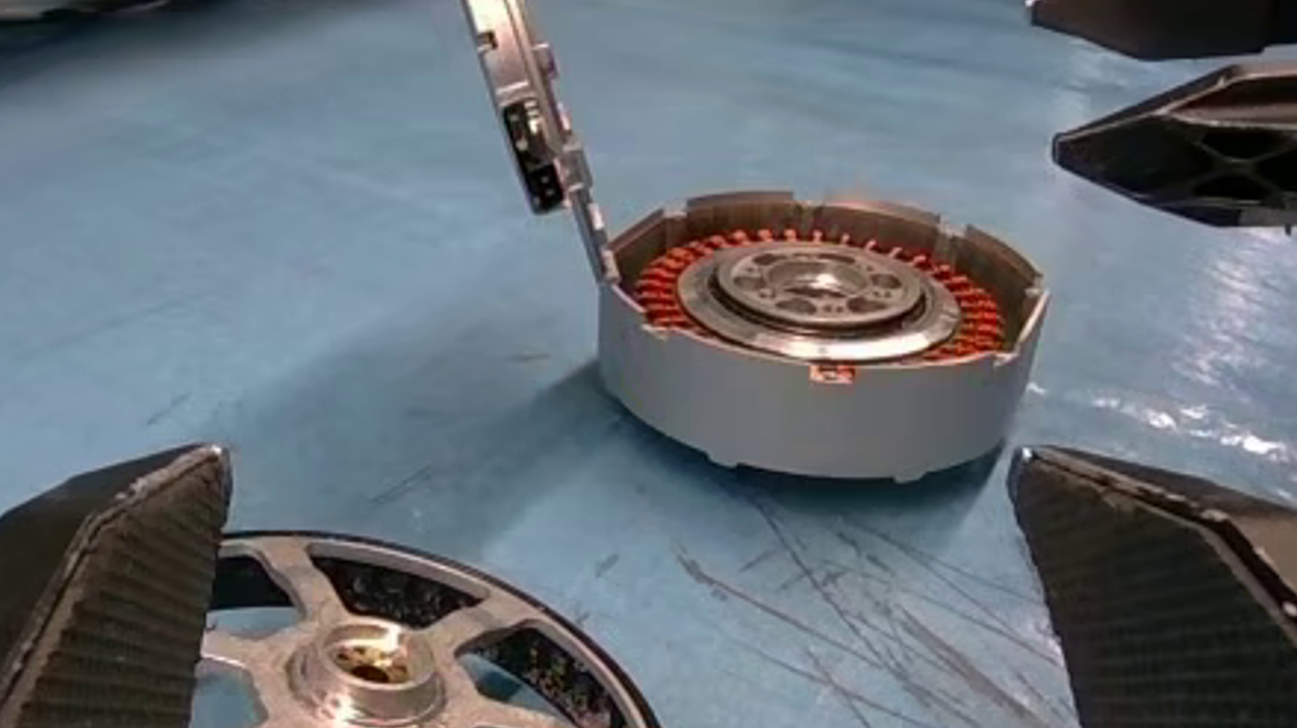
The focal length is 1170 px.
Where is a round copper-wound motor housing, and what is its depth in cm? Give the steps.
Position in the image: (888, 381)
Opposite edges: (599, 314), (1031, 356)
Size in pixels = sqrt((1031 - 599)**2 + (356 - 314)**2) = 434 px
True size ~ 8.5 cm
Distance from the camera = focal length * true size / size in pixels = 1170 * 8.5 / 434 = 22.9 cm
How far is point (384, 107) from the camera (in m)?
0.45
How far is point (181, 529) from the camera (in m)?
0.09
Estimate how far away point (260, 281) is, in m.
0.31
